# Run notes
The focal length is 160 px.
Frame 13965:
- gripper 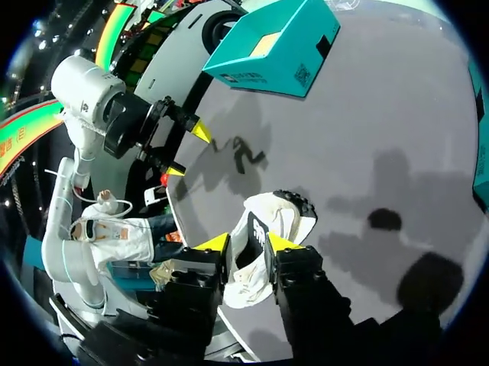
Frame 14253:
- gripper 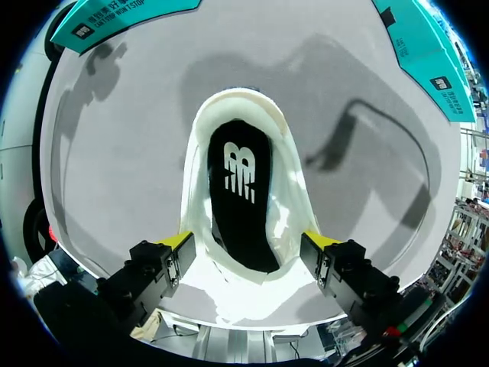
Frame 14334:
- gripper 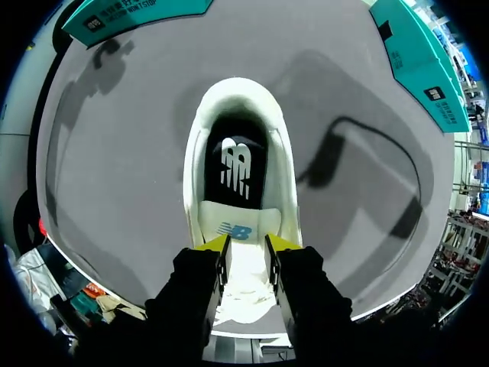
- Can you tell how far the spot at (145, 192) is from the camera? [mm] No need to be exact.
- I'd estimate 195mm.
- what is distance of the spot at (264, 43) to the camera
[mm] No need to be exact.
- Its depth is about 180mm.
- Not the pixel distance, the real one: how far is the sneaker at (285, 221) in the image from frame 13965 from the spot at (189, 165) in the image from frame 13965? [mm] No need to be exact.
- Roughly 571mm.
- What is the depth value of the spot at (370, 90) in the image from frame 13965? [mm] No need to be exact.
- 206mm.
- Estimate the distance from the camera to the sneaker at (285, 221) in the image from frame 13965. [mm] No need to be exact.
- 212mm.
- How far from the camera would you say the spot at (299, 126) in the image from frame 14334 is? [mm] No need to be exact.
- It's roughly 194mm from the lens.
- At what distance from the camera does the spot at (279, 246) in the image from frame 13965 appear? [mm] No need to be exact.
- Close to 94mm.
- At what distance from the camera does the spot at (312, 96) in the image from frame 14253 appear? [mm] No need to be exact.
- Roughly 177mm.
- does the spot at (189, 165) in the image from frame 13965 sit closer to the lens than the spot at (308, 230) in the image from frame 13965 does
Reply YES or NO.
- NO
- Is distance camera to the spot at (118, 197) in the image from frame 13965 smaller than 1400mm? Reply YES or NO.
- NO
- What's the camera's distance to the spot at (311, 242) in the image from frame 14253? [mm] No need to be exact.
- 88mm.
